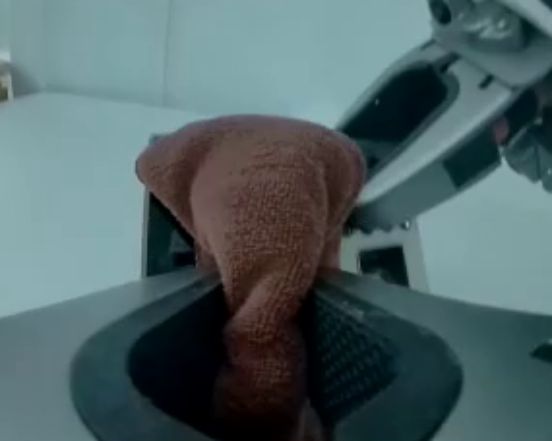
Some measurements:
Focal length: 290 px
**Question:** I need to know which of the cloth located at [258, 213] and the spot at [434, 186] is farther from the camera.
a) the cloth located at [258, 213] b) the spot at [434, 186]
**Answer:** b

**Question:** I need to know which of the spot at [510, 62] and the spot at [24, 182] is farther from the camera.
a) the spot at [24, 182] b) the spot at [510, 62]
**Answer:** a

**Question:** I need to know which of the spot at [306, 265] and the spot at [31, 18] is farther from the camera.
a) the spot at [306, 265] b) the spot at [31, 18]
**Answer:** b

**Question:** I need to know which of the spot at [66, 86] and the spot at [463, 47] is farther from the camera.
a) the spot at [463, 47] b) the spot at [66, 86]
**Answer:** b

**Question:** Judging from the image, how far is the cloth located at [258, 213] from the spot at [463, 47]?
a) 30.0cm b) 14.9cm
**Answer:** b

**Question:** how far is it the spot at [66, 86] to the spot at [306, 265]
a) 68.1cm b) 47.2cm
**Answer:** a

